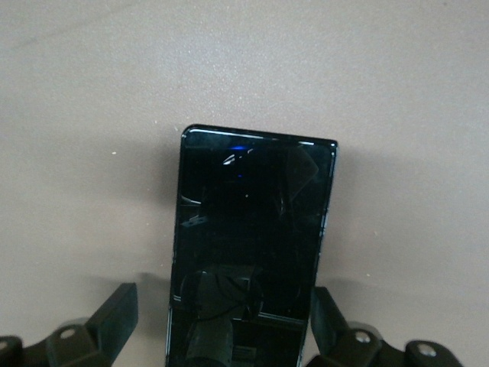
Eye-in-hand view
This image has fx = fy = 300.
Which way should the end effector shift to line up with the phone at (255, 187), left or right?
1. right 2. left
1. right
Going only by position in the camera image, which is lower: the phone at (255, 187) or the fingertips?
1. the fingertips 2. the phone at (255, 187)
1. the fingertips
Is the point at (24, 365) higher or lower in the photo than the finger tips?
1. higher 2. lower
2. lower
